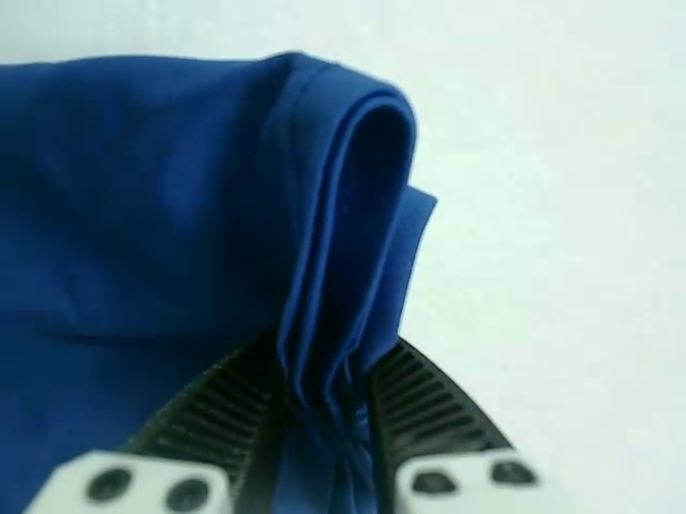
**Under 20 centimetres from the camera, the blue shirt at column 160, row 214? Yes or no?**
yes

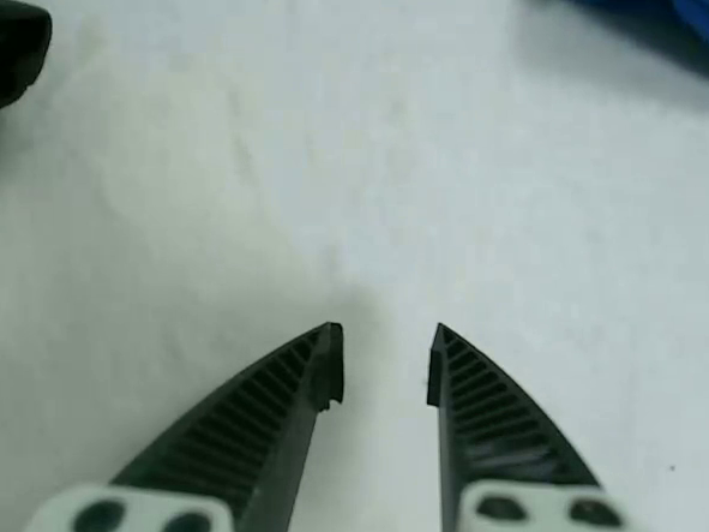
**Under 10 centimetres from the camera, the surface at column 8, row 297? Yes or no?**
no

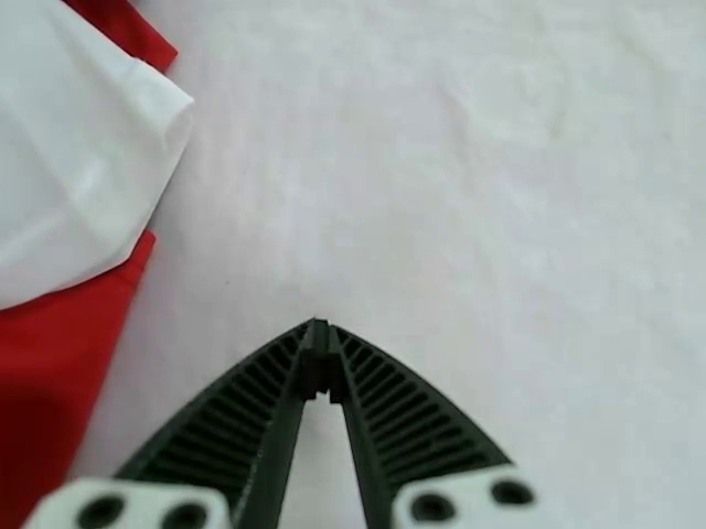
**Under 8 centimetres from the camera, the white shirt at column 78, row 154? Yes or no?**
no

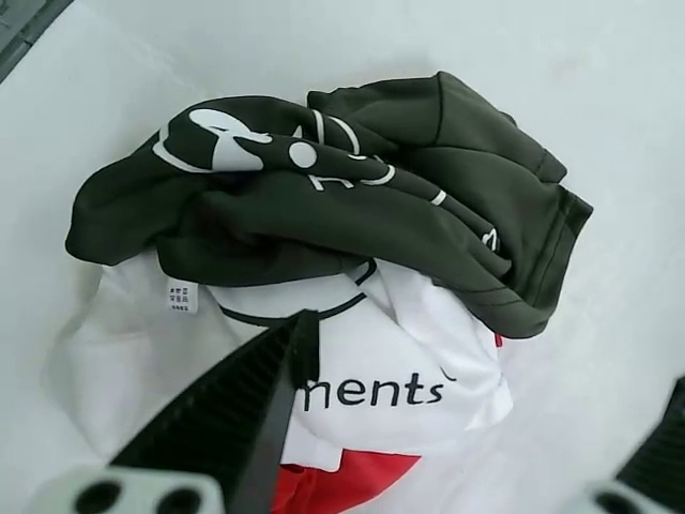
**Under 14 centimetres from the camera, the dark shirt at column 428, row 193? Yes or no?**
no

